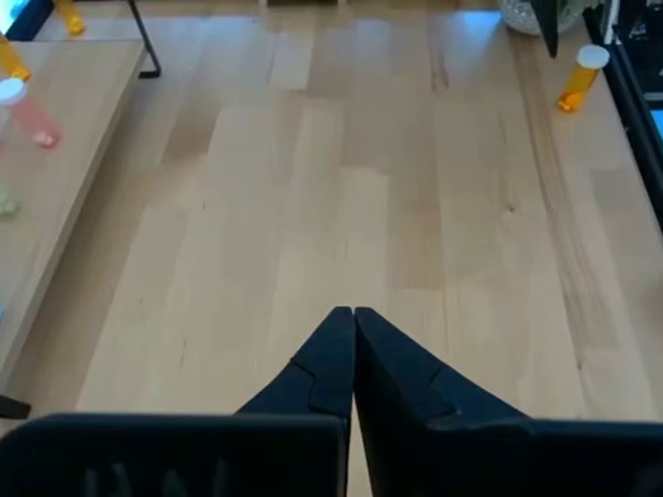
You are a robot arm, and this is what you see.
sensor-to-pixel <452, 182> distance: 44.8 centimetres.
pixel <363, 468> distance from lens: 30.4 centimetres.
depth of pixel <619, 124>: 49.0 centimetres.
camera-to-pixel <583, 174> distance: 45.0 centimetres.
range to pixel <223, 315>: 37.1 centimetres.
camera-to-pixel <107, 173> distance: 46.4 centimetres.
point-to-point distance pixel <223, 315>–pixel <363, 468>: 16.2 centimetres.
